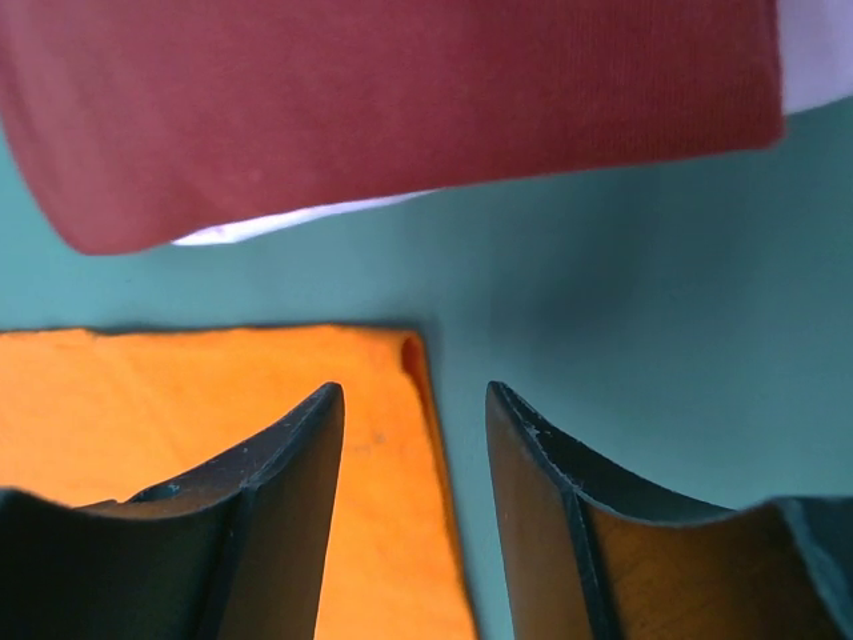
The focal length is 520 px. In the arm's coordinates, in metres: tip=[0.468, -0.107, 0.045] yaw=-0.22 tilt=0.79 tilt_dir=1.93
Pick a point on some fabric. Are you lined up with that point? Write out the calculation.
Fabric: at (104, 416)
Where the gripper would land if lowered vertically: (451, 370)
Error right in the image: about -0.211 m
Error up in the image: about -0.063 m
Image right, in the arm's axes = (cos(yaw), sin(yaw)) = (cos(-0.22), sin(-0.22)) = (0.976, -0.218)
Image up, in the arm's axes = (-sin(yaw), cos(yaw)) = (0.218, 0.976)
Move = error right * image right + error up * image up = -0.211 * (0.976, -0.218) + (-0.063) * (0.218, 0.976) = (-0.220, -0.015) m
Goal = tip + move = (0.468, -0.107) + (-0.220, -0.015) = (0.248, -0.122) m
Distance to move = sqrt((-0.220)^2 + (-0.015)^2) = 0.221 m
Lined up (within 0.02 m)? 0.221 >= 0.02, so no
